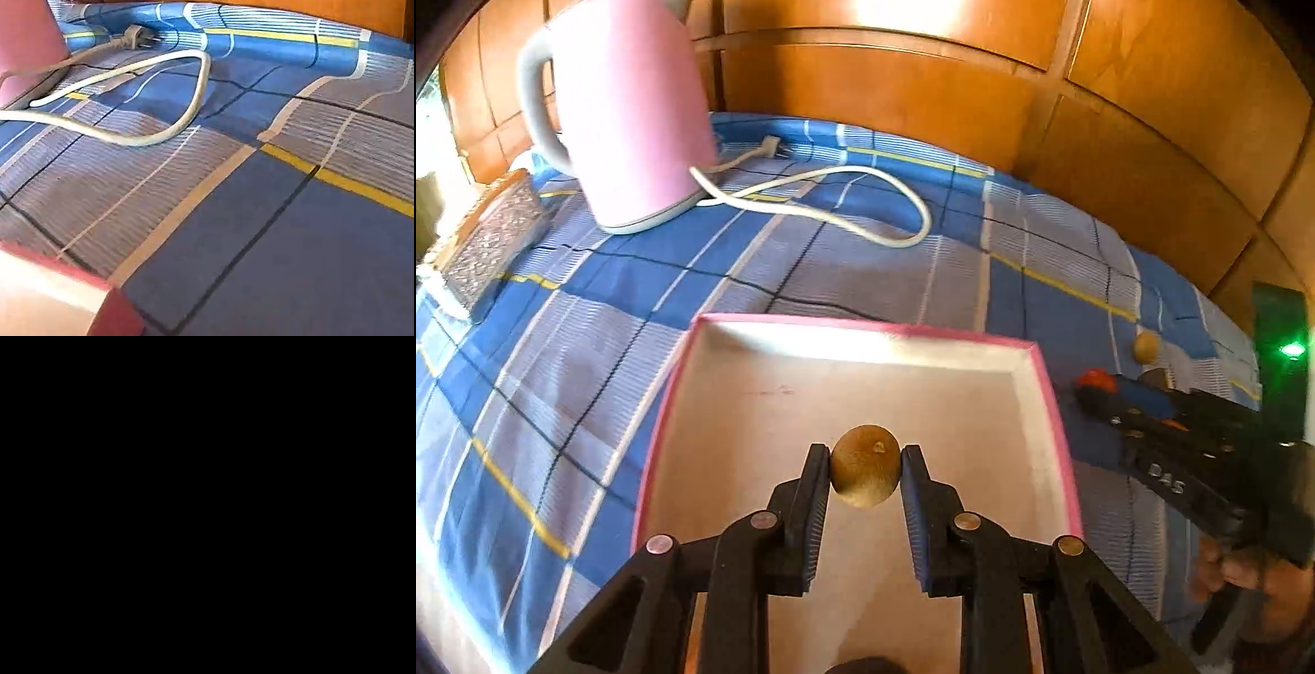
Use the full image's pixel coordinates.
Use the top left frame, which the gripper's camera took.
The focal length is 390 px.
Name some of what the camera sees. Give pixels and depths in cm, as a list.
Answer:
- blue checked cloth [363,238]: 15.7 cm

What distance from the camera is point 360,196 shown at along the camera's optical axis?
17.5cm

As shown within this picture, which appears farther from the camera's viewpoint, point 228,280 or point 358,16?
point 358,16

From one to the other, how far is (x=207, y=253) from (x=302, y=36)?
22.1cm

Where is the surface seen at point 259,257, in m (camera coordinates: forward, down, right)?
(0.161, 0.038, 0.022)

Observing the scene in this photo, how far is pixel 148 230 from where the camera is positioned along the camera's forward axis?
184 millimetres

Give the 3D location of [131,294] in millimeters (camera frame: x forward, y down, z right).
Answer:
(159, 52, -33)

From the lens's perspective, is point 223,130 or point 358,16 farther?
point 358,16

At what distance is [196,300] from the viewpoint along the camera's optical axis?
151 millimetres

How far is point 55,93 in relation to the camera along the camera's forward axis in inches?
13.98

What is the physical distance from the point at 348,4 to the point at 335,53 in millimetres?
45

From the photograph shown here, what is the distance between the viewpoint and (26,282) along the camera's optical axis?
0.546ft

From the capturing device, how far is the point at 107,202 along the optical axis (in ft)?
0.686

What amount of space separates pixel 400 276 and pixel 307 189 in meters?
0.064

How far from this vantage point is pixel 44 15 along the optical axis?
0.360 metres

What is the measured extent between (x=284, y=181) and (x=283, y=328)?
0.260 ft

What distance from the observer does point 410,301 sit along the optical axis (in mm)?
129

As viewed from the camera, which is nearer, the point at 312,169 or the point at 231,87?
the point at 312,169
